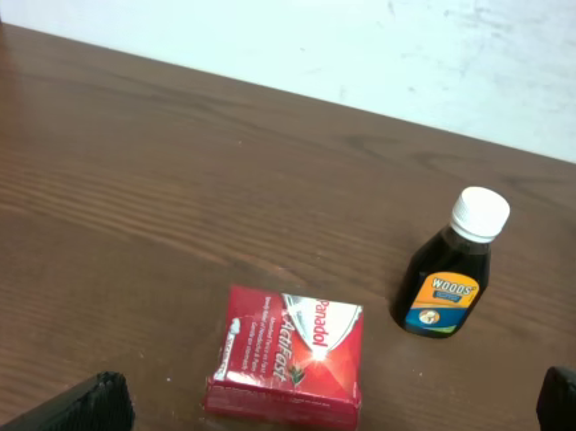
- the white cap at x=481, y=212 est. width: 0.029 meters
- the red box at x=288, y=358 aperture needed: 0.077 meters
- Distance (the white cap at x=481, y=212, the red box at x=288, y=358): 0.138 meters
